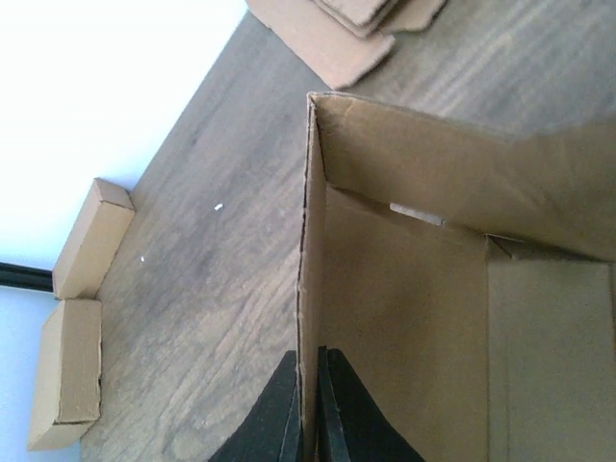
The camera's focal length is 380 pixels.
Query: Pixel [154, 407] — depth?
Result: About 40 cm.
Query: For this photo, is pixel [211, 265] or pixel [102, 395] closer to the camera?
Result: Pixel [211, 265].
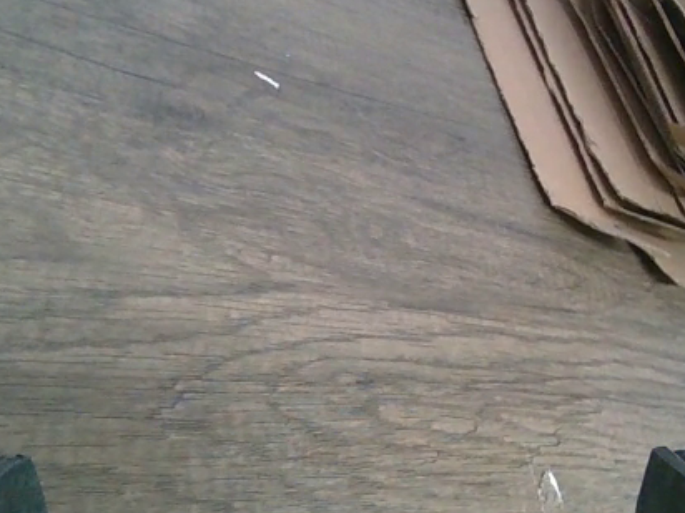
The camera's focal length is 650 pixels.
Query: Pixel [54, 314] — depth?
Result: About 21 cm.
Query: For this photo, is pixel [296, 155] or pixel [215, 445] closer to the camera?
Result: Pixel [215, 445].
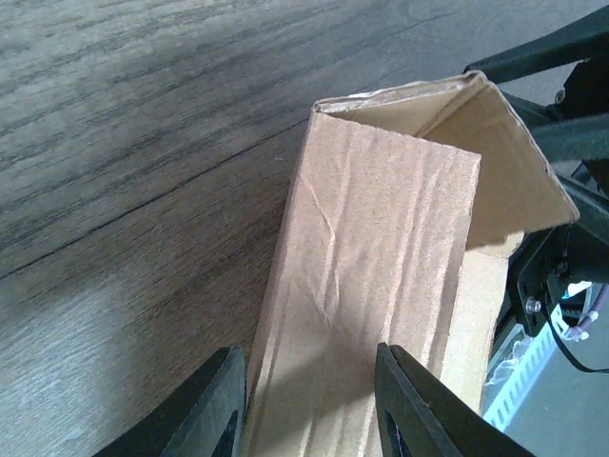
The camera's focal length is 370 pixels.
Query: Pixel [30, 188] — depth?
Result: About 13 cm.
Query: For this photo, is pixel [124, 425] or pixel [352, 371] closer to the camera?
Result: Pixel [352, 371].
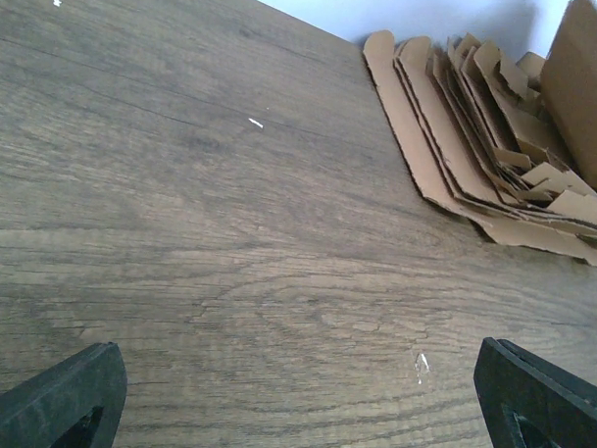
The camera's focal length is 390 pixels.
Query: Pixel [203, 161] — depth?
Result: About 28 cm.
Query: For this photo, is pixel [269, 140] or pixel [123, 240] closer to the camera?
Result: Pixel [123, 240].
